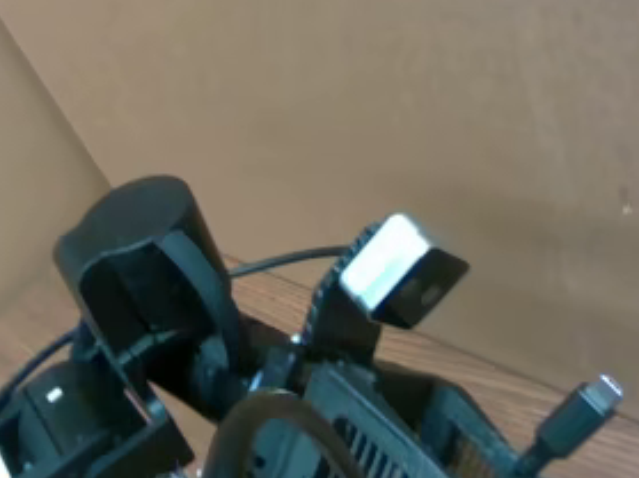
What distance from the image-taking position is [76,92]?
2.769 ft

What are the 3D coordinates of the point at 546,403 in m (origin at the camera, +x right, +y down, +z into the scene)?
(0.180, 0.133, 0.623)

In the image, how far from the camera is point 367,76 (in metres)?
0.489

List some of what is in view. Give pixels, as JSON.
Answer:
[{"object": "cable", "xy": [239, 451]}]

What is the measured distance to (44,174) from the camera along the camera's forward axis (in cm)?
99.9

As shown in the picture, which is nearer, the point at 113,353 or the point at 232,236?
the point at 113,353

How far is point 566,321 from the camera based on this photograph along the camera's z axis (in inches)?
21.70

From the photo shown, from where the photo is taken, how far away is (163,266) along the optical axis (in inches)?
12.32

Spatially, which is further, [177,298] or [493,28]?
[493,28]

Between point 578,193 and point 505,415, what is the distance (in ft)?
0.809

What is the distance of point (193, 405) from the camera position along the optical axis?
0.357 metres

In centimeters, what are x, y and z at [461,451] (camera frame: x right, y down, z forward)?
(6.3, 9.6, 34.5)

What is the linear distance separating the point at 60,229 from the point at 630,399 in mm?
773

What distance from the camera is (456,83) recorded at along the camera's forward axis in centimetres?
44.5

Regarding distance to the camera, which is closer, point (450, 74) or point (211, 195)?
point (450, 74)

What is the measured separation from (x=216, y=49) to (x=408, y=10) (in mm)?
204

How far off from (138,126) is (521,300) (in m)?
0.445

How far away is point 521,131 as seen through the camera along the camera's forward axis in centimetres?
44.1
